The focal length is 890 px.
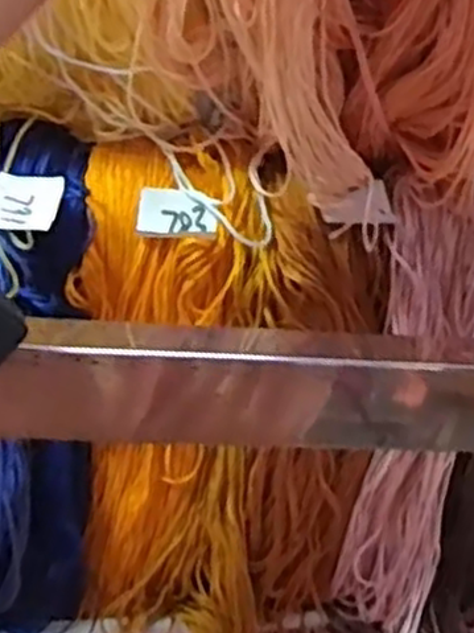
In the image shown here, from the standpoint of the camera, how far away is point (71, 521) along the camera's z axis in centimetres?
35.6

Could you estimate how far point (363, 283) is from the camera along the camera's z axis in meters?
0.309

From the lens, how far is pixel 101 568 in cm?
37.9

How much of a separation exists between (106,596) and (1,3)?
276 millimetres

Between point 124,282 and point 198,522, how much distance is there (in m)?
0.112

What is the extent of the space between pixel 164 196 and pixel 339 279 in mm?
66

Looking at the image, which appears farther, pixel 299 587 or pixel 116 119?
pixel 299 587

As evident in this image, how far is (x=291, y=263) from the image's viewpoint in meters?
0.307

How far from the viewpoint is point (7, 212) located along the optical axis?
277 millimetres

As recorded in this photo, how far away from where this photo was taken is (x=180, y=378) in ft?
1.698

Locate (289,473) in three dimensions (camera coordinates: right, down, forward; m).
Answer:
(0.021, 0.060, 0.342)

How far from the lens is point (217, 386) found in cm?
51.5

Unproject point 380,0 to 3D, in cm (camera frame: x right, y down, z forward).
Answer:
(4.5, -9.9, 27.5)

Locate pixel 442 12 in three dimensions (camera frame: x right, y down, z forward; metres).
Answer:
(0.063, -0.092, 0.263)

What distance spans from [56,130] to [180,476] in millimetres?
139

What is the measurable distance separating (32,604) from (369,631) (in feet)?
0.454

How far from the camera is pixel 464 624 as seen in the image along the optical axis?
1.223 ft

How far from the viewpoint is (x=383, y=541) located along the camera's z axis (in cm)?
36.0

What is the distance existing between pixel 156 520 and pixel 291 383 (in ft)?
0.542
